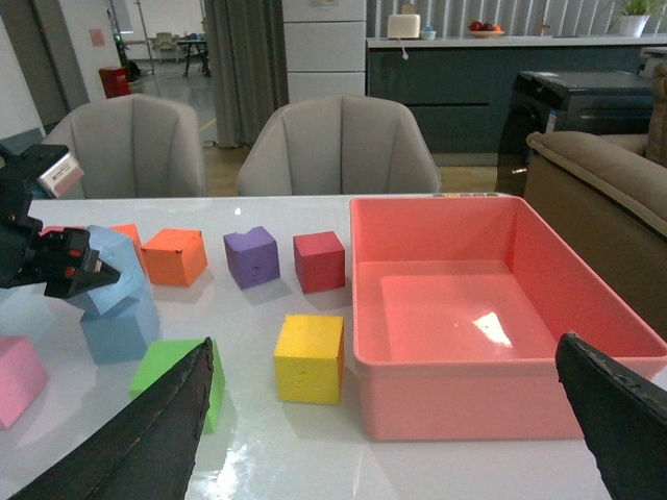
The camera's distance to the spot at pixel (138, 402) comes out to 7.7 cm.
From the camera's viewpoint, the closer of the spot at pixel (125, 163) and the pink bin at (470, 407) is the pink bin at (470, 407).
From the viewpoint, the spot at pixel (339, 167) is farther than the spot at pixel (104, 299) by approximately 65.1 cm.
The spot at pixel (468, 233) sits 61.2 cm from the camera.
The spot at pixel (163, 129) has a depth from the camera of 105.6 cm.
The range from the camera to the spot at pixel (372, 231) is 61.5 cm.
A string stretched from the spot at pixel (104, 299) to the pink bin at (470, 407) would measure 35.4 cm.
